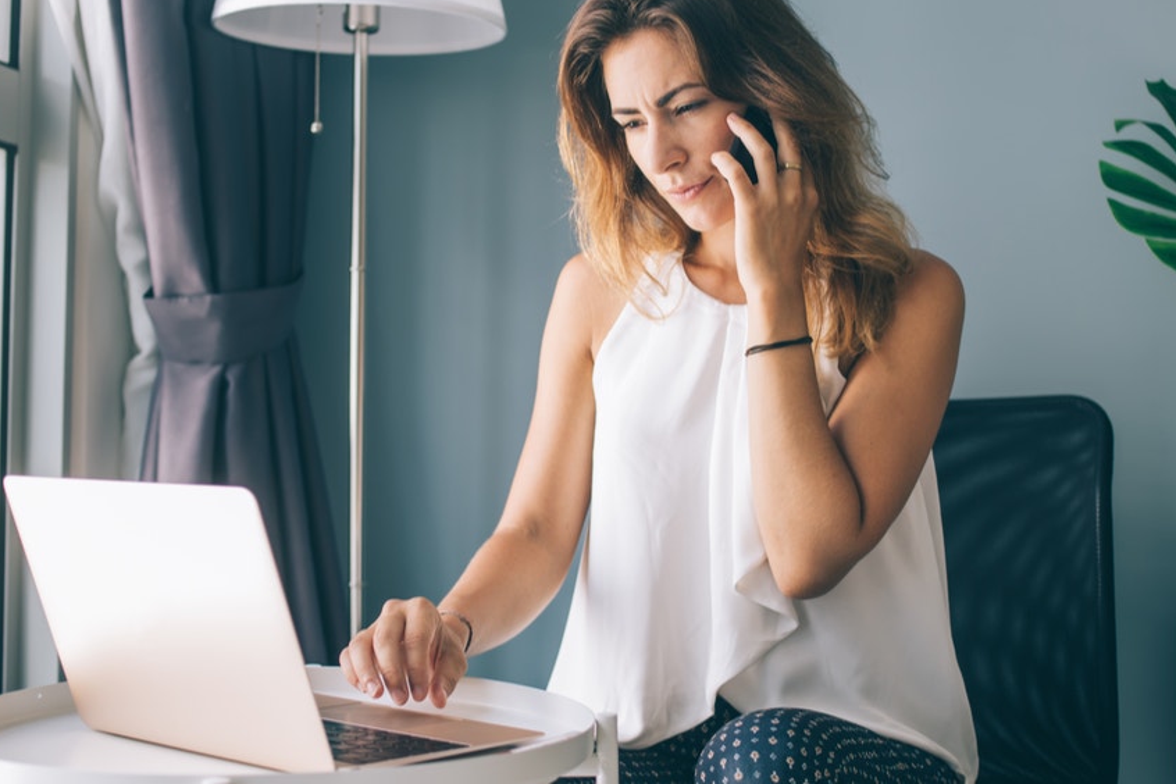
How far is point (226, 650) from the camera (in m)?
0.832
